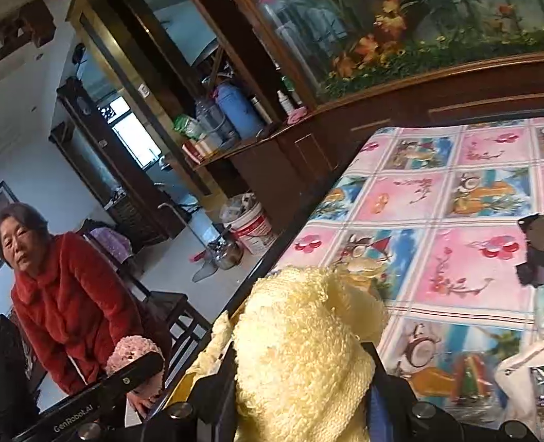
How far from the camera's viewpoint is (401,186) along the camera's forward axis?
504mm

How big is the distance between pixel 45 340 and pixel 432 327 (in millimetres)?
1183

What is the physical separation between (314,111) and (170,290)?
76.28 inches

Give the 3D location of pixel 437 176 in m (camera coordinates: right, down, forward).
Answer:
(0.267, -0.080, 0.467)

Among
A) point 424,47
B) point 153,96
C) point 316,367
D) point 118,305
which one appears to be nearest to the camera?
point 316,367

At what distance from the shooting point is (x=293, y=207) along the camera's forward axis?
1.863 meters

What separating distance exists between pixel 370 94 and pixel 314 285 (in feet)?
4.498

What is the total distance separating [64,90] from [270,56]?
112.59 inches

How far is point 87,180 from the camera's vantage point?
4.314 meters

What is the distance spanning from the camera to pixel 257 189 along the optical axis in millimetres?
1941

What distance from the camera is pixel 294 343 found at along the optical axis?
0.091 meters

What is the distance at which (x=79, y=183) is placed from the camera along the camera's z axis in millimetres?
4344

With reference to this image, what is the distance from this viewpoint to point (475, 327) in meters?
0.238

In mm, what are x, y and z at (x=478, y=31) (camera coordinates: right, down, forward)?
(763, -788, 883)

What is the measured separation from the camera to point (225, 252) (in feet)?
7.566

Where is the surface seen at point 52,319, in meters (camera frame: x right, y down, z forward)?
(-0.743, 0.289, 0.839)

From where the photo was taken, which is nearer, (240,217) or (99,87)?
(240,217)

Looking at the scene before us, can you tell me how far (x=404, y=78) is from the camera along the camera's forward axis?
3.819 ft

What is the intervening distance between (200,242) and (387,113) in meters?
2.254

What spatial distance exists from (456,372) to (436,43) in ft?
4.265

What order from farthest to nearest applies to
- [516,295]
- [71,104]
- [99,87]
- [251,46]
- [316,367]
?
[99,87]
[71,104]
[251,46]
[516,295]
[316,367]

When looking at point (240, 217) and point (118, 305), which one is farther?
point (240, 217)
